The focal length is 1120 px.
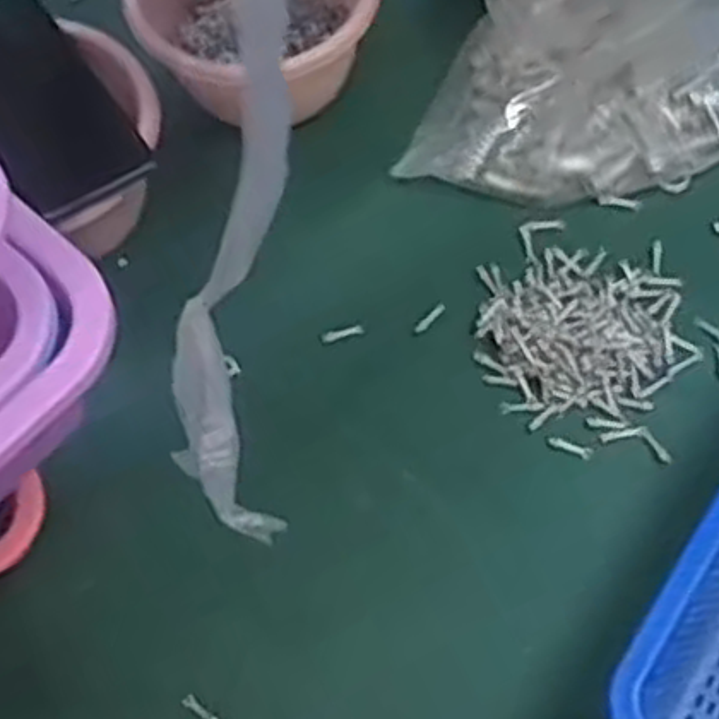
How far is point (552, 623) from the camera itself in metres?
0.587

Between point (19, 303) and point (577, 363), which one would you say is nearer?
point (19, 303)

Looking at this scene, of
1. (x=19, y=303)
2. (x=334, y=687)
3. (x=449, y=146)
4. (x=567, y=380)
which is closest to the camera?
(x=19, y=303)

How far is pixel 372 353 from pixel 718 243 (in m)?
0.226

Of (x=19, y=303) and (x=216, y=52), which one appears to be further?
(x=216, y=52)

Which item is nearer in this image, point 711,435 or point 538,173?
point 711,435

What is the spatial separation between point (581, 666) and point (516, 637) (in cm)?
3.7

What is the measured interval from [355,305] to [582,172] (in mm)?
165

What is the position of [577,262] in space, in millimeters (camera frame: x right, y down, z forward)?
(135, -59, 681)

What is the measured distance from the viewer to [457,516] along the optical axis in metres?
0.619

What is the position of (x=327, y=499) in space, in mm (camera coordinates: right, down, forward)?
(-17, 78, 625)

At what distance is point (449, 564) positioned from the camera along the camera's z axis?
1.992 feet

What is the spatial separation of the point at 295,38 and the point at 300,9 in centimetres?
2.0

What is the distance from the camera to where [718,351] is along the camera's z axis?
650mm

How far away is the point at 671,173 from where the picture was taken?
27.49 inches

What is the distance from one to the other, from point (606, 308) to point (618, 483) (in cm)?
11.0

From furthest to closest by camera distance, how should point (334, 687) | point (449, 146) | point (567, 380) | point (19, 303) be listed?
point (449, 146), point (567, 380), point (334, 687), point (19, 303)

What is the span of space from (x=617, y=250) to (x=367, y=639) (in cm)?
28.3

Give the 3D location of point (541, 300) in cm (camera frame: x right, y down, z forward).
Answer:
(11.0, -3.5, 66.4)

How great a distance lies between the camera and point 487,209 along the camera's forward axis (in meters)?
0.702

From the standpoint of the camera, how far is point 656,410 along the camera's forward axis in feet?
2.076

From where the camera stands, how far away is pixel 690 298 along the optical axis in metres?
0.666

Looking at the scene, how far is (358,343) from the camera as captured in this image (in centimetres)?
66.8
